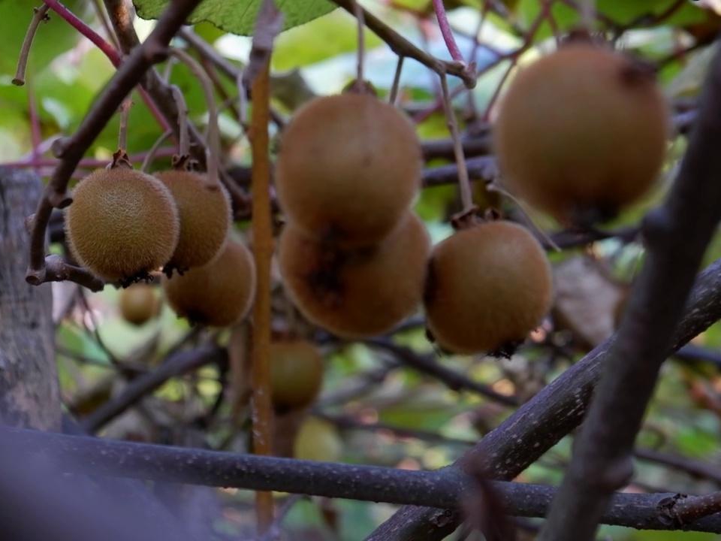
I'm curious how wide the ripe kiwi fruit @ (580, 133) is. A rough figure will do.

Close to 48 millimeters.

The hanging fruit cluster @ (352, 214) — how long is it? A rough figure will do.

I'd put the hanging fruit cluster @ (352, 214) at 80 millimeters.

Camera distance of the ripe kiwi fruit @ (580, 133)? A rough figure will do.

385 millimeters.

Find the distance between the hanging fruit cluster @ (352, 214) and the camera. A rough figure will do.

Around 444 millimeters.

